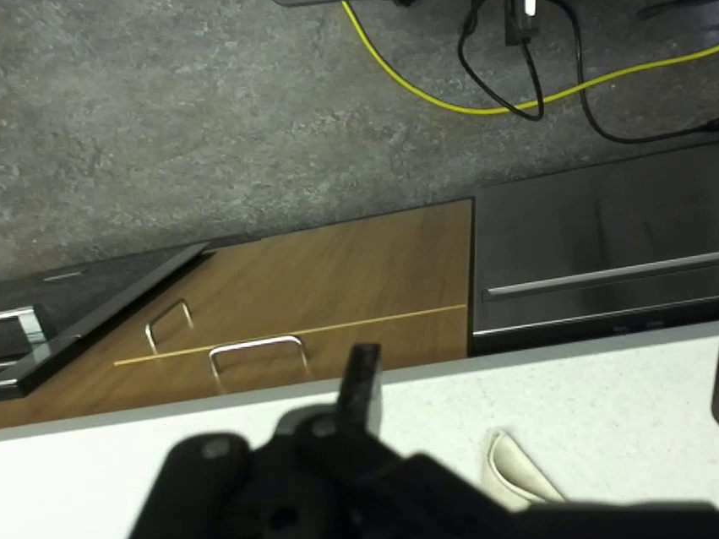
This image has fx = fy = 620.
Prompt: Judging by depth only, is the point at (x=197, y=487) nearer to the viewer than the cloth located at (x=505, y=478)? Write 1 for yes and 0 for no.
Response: 1

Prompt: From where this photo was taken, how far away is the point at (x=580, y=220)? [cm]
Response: around 84.7 cm

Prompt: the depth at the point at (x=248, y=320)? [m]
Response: around 0.874 m

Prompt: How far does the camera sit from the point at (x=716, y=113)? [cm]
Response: around 119.0 cm

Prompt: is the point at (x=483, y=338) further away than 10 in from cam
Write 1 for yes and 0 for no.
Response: 1

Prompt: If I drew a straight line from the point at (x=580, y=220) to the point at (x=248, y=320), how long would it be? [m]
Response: around 0.483 m

